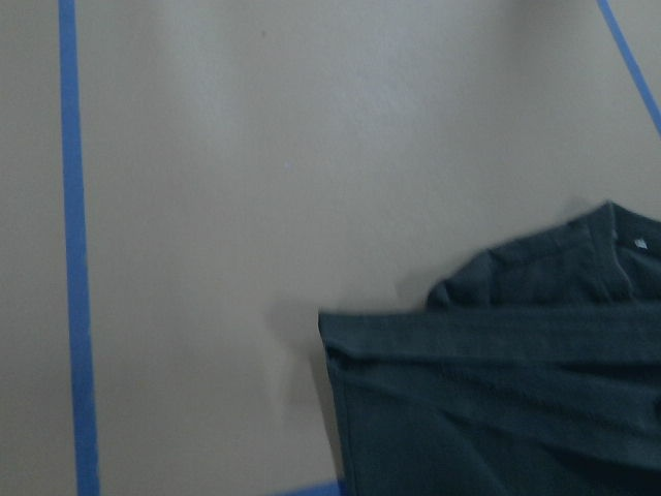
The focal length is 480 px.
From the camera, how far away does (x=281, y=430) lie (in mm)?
243

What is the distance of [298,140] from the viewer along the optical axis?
299mm

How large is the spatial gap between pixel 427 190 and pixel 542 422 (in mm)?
148

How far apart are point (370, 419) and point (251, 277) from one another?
3.87 inches

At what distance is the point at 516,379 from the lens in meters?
0.26

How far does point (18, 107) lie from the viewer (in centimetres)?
27.3

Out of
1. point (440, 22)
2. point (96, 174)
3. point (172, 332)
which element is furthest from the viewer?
point (440, 22)

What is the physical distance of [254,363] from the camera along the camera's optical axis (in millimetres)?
251

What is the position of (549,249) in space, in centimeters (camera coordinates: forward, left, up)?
(30.0, -13.7, 0.1)

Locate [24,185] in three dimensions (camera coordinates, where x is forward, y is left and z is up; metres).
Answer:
(0.260, 0.166, 0.035)

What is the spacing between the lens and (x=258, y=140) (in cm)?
29.4

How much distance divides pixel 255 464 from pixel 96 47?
10.25 inches

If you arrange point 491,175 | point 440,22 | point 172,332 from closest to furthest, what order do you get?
point 172,332 < point 491,175 < point 440,22

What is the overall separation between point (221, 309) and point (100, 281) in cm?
6.4

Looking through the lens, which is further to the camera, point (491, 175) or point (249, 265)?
point (491, 175)

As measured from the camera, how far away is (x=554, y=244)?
301mm

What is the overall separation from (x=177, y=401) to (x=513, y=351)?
18.2 cm

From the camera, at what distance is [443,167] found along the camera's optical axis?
1.022 ft

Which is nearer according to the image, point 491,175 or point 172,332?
point 172,332

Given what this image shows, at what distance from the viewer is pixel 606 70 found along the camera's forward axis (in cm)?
36.7

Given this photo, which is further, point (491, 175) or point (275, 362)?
point (491, 175)

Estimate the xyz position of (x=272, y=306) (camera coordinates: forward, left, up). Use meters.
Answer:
(0.263, 0.032, -0.030)

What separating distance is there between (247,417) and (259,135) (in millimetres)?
163
